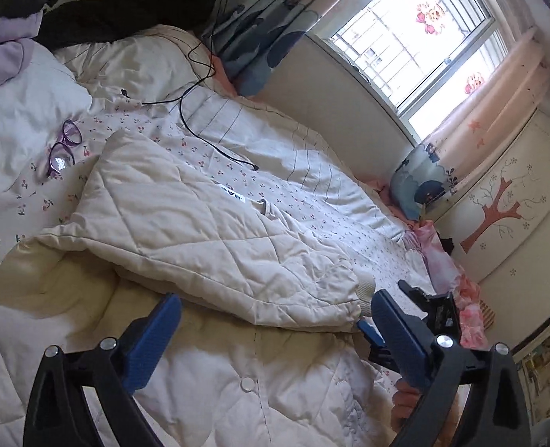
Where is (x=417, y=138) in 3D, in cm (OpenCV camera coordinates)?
(86.7, -52.2, 117.4)

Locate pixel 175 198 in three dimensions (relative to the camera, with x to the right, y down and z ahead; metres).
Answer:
(-0.108, -0.028, 0.239)

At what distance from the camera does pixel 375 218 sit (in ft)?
3.08

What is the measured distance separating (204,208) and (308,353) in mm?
229

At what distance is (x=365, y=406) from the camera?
0.847 ft

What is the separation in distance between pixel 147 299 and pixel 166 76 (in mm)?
576

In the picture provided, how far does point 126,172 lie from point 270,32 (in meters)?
0.83

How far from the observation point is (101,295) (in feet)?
0.52

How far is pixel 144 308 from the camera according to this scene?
0.594 feet

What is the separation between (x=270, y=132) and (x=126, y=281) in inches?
27.70

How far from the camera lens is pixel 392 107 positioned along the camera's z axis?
1066 mm

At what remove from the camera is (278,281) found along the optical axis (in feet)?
0.90

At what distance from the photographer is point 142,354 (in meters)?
0.07

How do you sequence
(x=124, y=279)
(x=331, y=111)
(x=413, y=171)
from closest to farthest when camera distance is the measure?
(x=124, y=279)
(x=331, y=111)
(x=413, y=171)

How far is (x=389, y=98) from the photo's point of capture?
1.15 metres

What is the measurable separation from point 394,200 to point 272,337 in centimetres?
128.3

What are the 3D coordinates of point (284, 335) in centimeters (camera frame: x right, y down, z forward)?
(1.3, 14.2, 27.6)

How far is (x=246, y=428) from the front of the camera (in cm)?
14.7

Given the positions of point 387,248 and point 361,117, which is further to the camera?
point 361,117

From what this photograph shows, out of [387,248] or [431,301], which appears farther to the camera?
[387,248]

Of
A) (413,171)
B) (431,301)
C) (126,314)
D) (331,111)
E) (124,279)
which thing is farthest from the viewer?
(413,171)

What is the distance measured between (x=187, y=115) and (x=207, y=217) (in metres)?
0.44

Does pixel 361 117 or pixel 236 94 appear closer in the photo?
pixel 236 94
